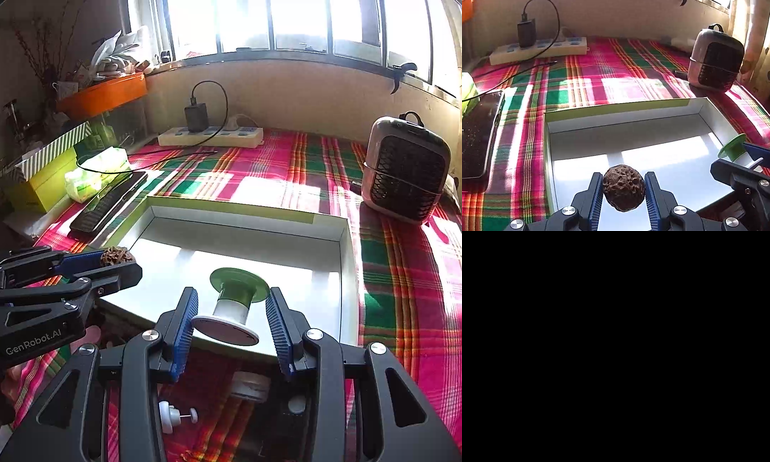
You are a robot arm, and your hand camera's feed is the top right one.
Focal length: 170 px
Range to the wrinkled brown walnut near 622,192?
Roughly 0.100 meters.
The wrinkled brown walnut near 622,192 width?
Just about 0.027 meters.
